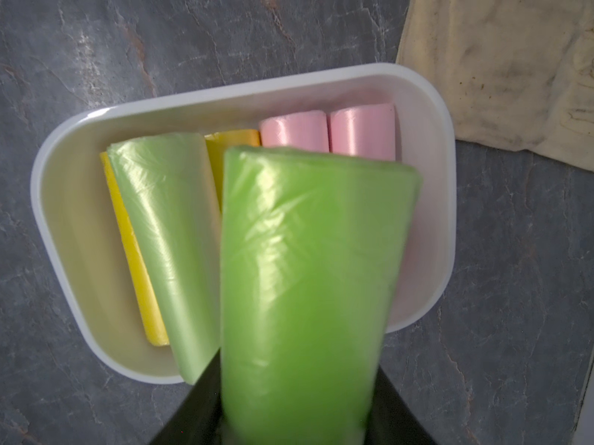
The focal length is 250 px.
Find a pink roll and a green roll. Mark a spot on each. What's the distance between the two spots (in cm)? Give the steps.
Pink roll: at (362, 127), depth ≈ 15.4 cm
Green roll: at (162, 165), depth ≈ 12.3 cm
Offset in the image plane ≈ 11.1 cm
Depth offset = 15.4 - 12.3 = 3.1 cm
Straight-line distance = √(offset in the image plane² + depth offset²) = √(11.1² + 3.1²) = 11.5 cm
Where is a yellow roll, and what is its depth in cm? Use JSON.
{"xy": [154, 326], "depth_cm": 17.2}
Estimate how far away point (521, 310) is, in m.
0.268
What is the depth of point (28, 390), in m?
0.228
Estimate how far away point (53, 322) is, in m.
0.217
